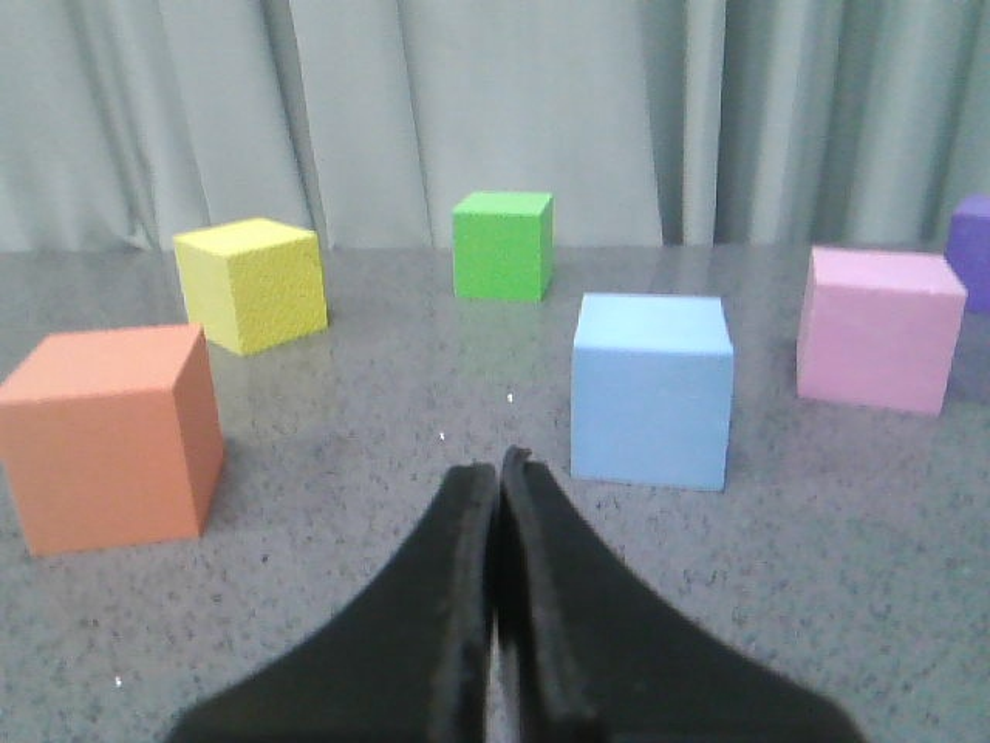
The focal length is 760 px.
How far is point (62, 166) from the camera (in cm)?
63.5
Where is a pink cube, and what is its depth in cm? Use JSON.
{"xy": [882, 316], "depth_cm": 35.2}
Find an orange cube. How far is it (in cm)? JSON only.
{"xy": [112, 441], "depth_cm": 26.9}
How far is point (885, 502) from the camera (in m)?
0.299
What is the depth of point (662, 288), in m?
0.540
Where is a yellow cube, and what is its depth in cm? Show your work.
Pixel: (252, 271)
Edges: (184, 299), (322, 272)
Apparent size = √((322 − 184)² + (299 − 272)²) = 141 px
Physical size ≈ 8.5 cm
Depth = focal length × physical size / apparent size = 760 × 8.5 / 141 = 45.8 cm
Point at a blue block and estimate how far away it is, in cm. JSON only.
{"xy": [652, 372], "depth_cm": 29.6}
